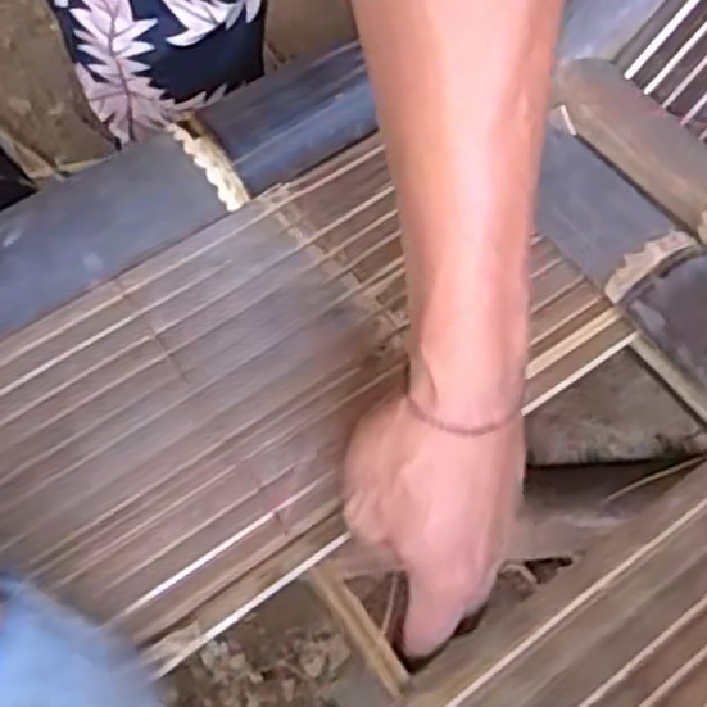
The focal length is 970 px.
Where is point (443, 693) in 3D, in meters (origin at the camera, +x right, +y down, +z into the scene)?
(0.036, 0.127, 0.387)

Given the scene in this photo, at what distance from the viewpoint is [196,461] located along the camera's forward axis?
0.45 meters

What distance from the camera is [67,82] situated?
3.298ft

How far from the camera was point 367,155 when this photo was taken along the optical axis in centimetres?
52.0

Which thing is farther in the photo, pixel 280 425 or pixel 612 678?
pixel 280 425

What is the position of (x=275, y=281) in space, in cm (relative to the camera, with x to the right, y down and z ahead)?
(-3.8, -3.7, 49.5)

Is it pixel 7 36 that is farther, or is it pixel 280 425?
pixel 7 36

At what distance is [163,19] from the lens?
25.12 inches

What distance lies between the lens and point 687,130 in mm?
458

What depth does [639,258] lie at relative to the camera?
17.49 inches

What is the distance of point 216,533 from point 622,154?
262 mm

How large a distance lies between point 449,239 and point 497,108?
0.05m

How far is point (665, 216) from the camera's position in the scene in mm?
456

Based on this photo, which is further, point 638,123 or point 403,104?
point 638,123

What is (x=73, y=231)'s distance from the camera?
499 mm

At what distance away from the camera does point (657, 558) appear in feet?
1.35

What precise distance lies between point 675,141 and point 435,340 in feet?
0.68

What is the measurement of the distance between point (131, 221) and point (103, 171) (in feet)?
0.10

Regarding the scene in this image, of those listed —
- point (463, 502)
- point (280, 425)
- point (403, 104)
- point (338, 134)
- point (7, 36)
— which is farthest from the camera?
point (7, 36)

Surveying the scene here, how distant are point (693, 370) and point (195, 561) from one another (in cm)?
22.9

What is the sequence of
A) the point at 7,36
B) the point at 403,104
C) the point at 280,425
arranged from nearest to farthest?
1. the point at 403,104
2. the point at 280,425
3. the point at 7,36

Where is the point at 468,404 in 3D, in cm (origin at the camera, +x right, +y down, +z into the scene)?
(4.1, 1.7, 34.4)

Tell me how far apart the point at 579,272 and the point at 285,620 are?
1.304 ft
